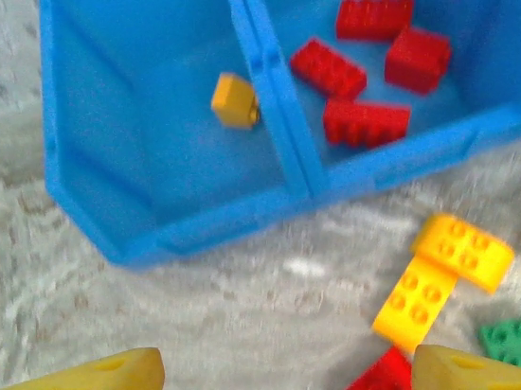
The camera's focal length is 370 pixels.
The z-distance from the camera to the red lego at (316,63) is 319 millimeters.
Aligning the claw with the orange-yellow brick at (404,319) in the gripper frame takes 80 millimeters to the right and 88 millimeters down.
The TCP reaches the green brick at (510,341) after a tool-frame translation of 140 millimeters to the right, 90 millimeters down and 108 millimeters forward.
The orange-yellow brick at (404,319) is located 174 millimeters from the end effector's fingertips.
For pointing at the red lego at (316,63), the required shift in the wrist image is up.
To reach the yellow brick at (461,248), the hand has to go right.
